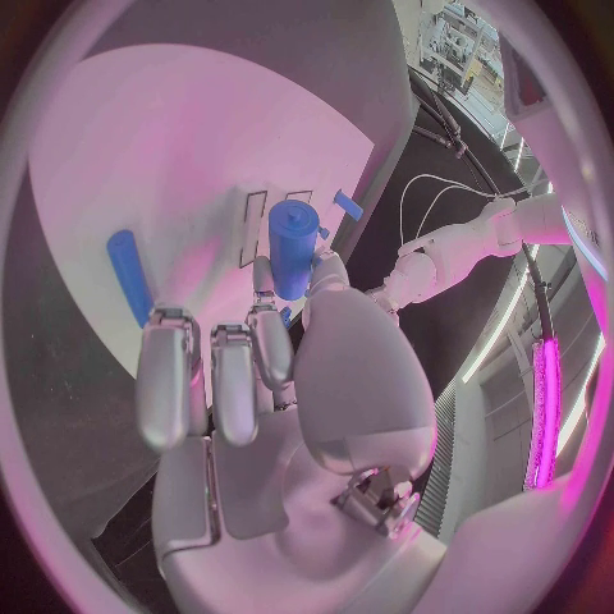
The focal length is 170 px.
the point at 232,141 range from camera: 79 mm
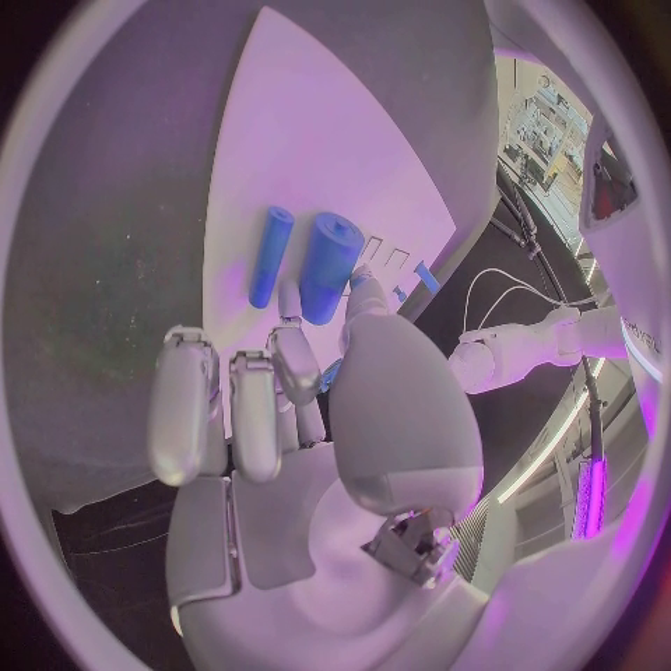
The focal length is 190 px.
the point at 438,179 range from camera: 158 mm
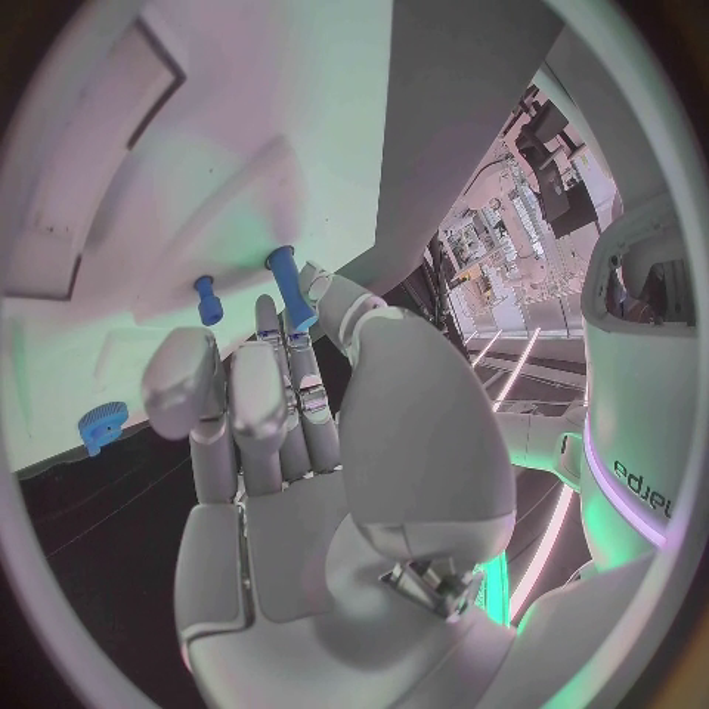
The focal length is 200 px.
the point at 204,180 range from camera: 51 mm
